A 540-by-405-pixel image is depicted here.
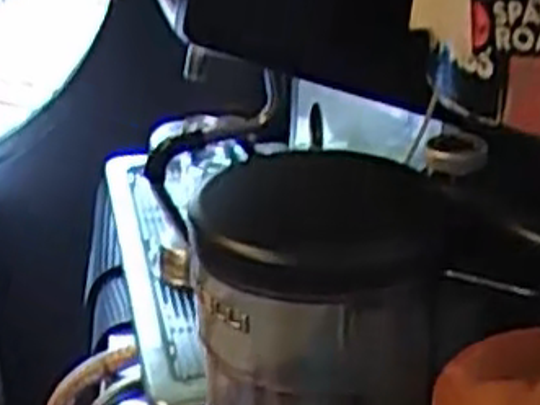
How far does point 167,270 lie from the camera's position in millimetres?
781

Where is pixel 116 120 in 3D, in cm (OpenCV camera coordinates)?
(-19.7, -10.6, 127.7)

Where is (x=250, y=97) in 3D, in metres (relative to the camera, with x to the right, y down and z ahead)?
(-0.018, -0.096, 0.916)

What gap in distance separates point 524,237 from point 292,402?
135mm

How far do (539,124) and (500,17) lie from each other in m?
0.047

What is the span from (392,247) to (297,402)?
0.355 ft

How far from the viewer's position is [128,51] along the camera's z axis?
1.160 meters

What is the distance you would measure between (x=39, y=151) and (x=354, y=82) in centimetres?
101.1

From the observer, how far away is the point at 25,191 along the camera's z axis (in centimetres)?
154.0

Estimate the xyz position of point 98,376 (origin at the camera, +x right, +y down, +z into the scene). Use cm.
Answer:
(-16.7, 16.9, 96.9)

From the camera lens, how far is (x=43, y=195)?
1504mm

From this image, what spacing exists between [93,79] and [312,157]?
80.3 cm

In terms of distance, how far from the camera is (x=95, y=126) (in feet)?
4.357

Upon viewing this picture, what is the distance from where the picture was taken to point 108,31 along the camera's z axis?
1198mm

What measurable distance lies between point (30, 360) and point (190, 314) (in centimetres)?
102.9

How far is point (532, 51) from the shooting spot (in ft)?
1.364

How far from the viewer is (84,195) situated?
142.0 centimetres

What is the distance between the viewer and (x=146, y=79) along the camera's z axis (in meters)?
1.150
